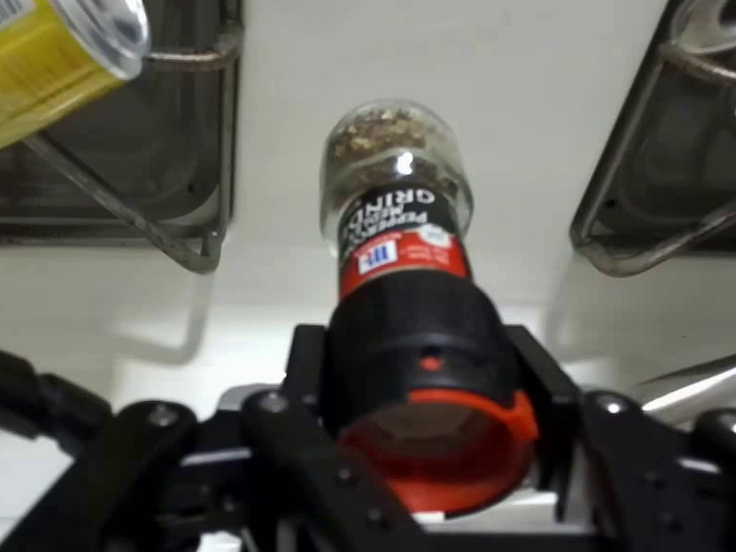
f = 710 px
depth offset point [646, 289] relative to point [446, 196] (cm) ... 21.4
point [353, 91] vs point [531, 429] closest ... point [531, 429]
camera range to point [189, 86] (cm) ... 29.1
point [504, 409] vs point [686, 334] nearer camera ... point [504, 409]
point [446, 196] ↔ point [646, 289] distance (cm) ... 25.1
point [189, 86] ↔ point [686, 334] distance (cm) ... 31.3
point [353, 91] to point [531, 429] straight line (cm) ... 19.6
